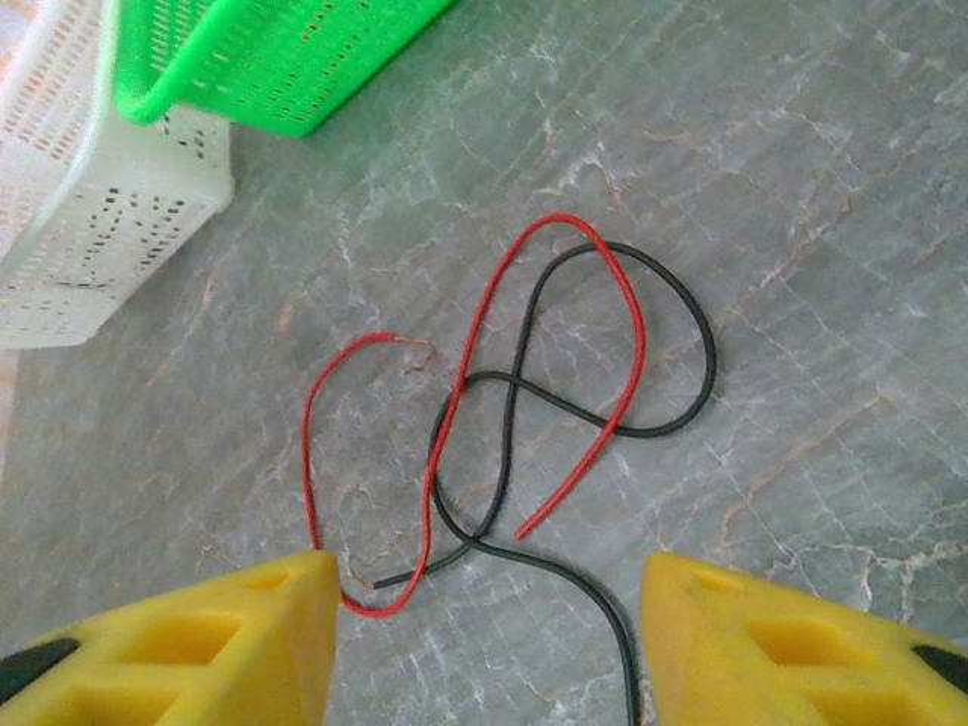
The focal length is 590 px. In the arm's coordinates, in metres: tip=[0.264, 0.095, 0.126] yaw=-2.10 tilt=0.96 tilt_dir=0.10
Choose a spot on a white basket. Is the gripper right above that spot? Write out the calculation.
White basket: pixel (139, 189)
Going straight down, the gripper lands at: (732, 551)
Offset right in the picture ~ -0.323 m
Offset up in the picture ~ 0.213 m
Picture right, in the arm's axes = (cos(yaw), sin(yaw)) = (cos(-2.10), sin(-2.10)) = (-0.505, -0.863)
Picture up, in the arm's axes = (-sin(yaw), cos(yaw)) = (0.863, -0.505)
Move = offset right * picture right + offset up * picture up = -0.323 * (-0.505, -0.863) + 0.213 * (0.863, -0.505) = (0.347, 0.171) m
Goal = tip + move = (0.264, 0.095) + (0.347, 0.171) = (0.611, 0.266) m
Length of the move = sqrt(0.347**2 + 0.171**2) = 0.387 m
Lined up (within 0.02 m)? 0.387 >= 0.02, so no
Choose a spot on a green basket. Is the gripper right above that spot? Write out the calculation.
Green basket: pixel (263, 64)
Going straight down, the gripper lands at: (732, 551)
Offset right in the picture ~ -0.189 m
Offset up in the picture ~ 0.238 m
Picture right, in the arm's axes = (cos(yaw), sin(yaw)) = (cos(-2.10), sin(-2.10)) = (-0.505, -0.863)
Picture up, in the arm's axes = (-sin(yaw), cos(yaw)) = (0.863, -0.505)
Move = offset right * picture right + offset up * picture up = -0.189 * (-0.505, -0.863) + 0.238 * (0.863, -0.505) = (0.301, 0.043) m
Goal = tip + move = (0.264, 0.095) + (0.301, 0.043) = (0.565, 0.138) m
Length of the move = sqrt(0.301**2 + 0.043**2) = 0.304 m
Lined up (within 0.02 m)? 0.304 >= 0.02, so no
